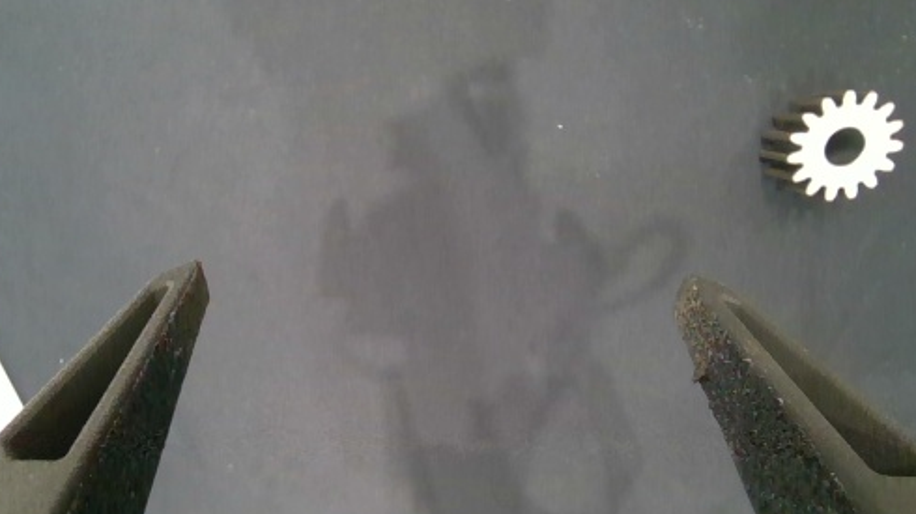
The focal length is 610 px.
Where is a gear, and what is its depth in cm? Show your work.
Position in the image: (829, 146)
Endpoints: (822, 95), (841, 190)
Apparent size = sqrt((841 - 822)^2 + (190 - 95)^2) = 97 px
Actual size ≈ 4.0 cm
Depth = focal length * actual size / apparent size = 610 * 4.0 / 97 = 25.2 cm
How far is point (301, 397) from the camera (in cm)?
33.2
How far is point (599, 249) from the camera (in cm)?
29.1
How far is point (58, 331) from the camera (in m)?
0.33
